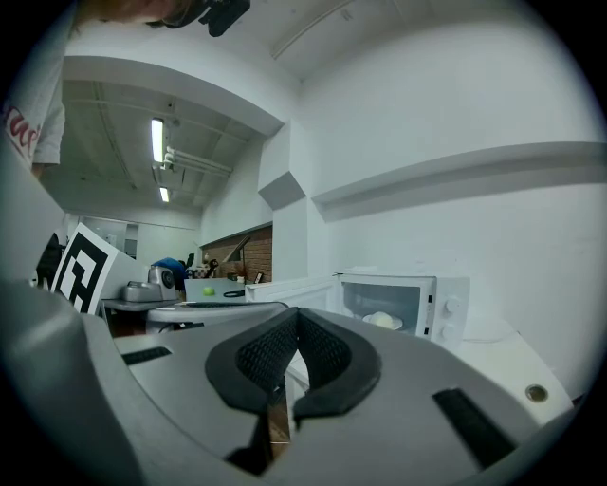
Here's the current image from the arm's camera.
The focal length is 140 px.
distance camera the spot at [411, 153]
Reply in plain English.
Along the camera's viewing axis, the spot at [411, 153] is 20.4 inches out.

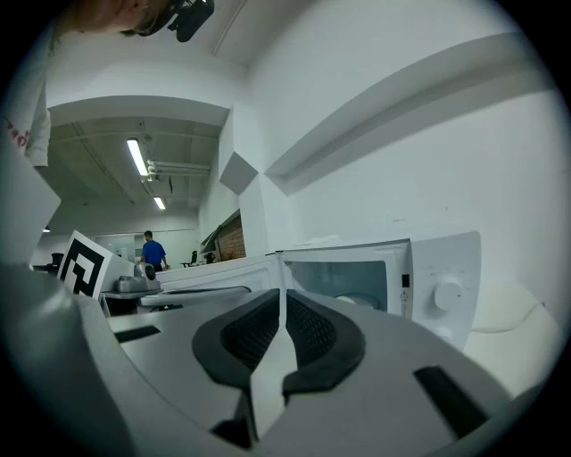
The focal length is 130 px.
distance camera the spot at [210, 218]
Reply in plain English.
Along the camera's viewing axis, the spot at [210, 218] is 105.9 inches out.

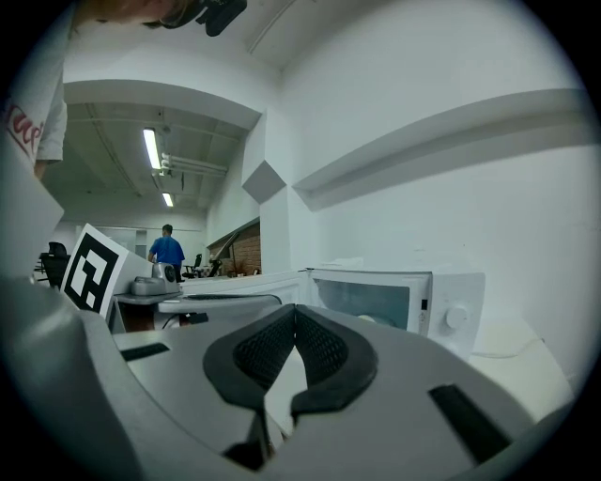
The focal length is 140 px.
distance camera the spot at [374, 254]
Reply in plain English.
Along the camera's viewing axis, the spot at [374, 254] is 24.6 inches out.

